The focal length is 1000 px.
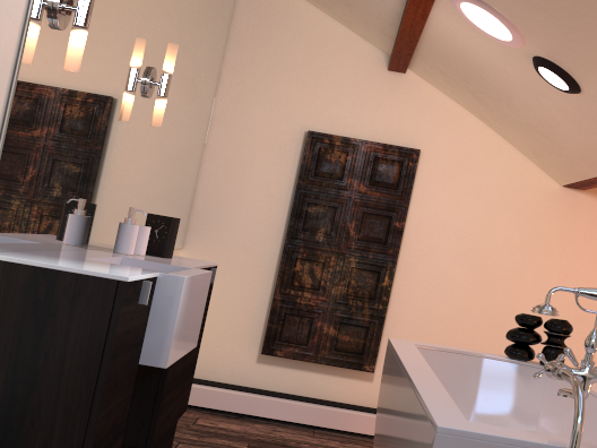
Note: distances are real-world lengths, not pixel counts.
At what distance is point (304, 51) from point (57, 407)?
142 inches

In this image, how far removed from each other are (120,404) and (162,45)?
178 cm

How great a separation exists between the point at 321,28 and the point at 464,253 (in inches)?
59.8

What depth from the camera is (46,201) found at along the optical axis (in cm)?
294

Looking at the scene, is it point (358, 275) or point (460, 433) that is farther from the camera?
point (358, 275)

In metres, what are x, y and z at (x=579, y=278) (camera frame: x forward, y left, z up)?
(5.62, -1.60, -0.31)

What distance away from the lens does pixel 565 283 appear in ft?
18.5

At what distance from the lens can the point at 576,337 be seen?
5617mm

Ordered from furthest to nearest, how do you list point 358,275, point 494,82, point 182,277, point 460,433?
1. point 358,275
2. point 494,82
3. point 182,277
4. point 460,433

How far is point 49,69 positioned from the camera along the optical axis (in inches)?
107

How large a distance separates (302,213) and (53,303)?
3223 mm

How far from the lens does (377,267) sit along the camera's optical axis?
5614mm

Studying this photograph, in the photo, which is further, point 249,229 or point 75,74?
point 249,229

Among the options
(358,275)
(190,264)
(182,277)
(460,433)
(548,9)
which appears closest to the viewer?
(460,433)

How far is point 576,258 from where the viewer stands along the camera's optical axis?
562 centimetres

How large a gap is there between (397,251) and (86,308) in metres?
3.30

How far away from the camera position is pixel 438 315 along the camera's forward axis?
18.5 feet

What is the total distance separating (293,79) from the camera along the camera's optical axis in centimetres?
572

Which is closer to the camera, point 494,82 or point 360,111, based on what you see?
point 494,82

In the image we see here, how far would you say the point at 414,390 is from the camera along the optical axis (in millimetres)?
2855

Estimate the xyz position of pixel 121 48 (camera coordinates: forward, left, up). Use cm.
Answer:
(342, 59, 59)

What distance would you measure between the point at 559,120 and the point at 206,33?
70.1 inches

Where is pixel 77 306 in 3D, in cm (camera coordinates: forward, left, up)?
(248, 54, -20)
